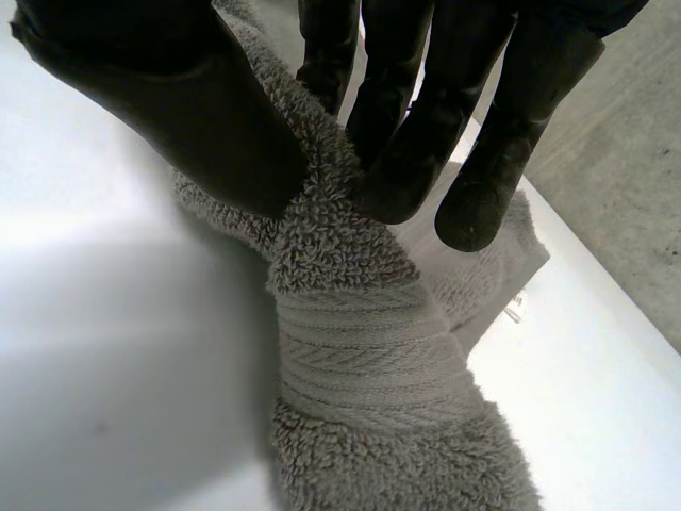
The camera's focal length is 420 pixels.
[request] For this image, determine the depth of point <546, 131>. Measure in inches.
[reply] approximately 25.5 in
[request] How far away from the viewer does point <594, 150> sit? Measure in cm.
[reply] approximately 60.5 cm
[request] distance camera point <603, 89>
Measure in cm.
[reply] approximately 59.4 cm
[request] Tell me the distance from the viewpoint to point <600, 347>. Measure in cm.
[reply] approximately 45.0 cm
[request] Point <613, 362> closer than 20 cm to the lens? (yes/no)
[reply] no
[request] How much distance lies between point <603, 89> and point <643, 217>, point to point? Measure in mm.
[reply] approximately 191 mm
